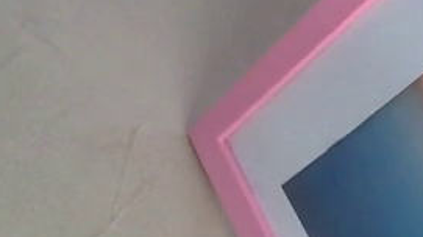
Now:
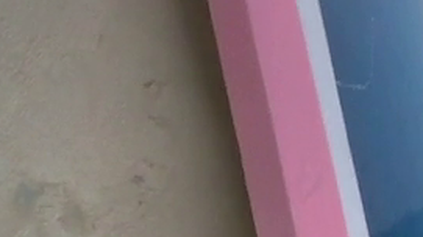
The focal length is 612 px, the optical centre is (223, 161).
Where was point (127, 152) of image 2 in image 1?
out of view
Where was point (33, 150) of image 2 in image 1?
out of view
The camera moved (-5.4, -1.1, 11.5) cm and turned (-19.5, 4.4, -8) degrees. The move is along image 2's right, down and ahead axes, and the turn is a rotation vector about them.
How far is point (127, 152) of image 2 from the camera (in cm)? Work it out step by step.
In image 1: out of view, so can't triangulate
Depth: about 22.6 cm
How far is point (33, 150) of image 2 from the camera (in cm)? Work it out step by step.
In image 1: out of view, so can't triangulate
Depth: about 20.4 cm
